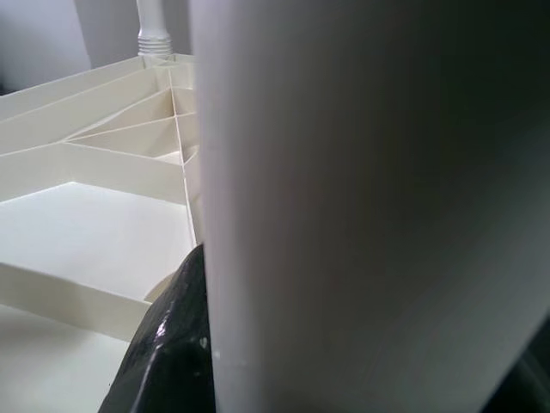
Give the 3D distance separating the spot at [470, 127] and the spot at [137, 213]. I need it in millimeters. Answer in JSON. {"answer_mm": 234}
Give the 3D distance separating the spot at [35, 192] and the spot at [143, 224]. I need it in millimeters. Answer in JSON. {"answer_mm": 92}
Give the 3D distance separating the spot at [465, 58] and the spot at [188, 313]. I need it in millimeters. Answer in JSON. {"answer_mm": 56}
